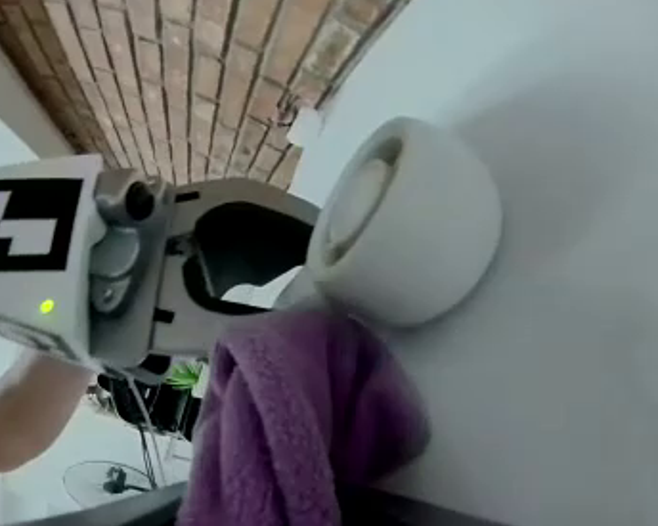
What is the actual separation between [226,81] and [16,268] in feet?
1.77

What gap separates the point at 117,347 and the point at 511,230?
6.14 inches

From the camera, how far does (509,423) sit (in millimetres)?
65

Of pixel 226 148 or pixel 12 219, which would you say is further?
pixel 226 148

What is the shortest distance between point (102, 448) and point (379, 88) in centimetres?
263.5

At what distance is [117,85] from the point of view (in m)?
0.51

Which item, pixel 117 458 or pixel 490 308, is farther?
pixel 117 458

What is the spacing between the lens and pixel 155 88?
51.8 cm

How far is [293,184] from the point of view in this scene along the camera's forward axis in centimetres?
48.4

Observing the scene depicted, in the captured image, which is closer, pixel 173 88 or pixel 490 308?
pixel 490 308

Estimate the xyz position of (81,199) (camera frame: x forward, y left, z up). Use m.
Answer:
(0.096, 0.100, 0.033)

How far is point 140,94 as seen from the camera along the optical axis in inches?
21.14

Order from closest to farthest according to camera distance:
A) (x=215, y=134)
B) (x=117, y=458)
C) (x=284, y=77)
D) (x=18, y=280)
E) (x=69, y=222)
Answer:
(x=18, y=280)
(x=69, y=222)
(x=284, y=77)
(x=215, y=134)
(x=117, y=458)

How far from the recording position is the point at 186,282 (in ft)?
0.41

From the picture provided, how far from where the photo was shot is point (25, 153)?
54.6cm

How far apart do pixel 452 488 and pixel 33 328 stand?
0.15m

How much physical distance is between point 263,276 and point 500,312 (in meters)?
0.15

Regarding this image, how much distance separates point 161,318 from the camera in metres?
0.11

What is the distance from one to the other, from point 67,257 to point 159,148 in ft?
2.76

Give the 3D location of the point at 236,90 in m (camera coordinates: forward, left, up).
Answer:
(0.507, 0.156, 0.329)

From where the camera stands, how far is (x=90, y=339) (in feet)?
0.30

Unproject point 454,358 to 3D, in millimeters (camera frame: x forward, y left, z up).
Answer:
(92, -43, -30)

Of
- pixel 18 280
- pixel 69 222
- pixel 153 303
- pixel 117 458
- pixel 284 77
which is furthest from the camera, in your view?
pixel 117 458
